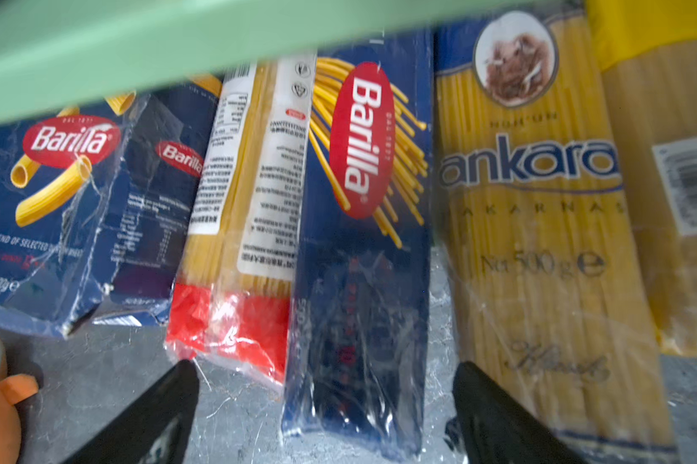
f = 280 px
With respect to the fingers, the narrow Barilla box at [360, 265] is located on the right.
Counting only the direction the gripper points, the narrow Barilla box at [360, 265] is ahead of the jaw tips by 43 mm.
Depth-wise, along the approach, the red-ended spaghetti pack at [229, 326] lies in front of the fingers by 48 mm.
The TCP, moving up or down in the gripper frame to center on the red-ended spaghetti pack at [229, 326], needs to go 31 mm down.
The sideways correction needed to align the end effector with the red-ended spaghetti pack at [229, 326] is 50 mm left.
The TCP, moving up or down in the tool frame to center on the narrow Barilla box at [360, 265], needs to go 9 mm up.
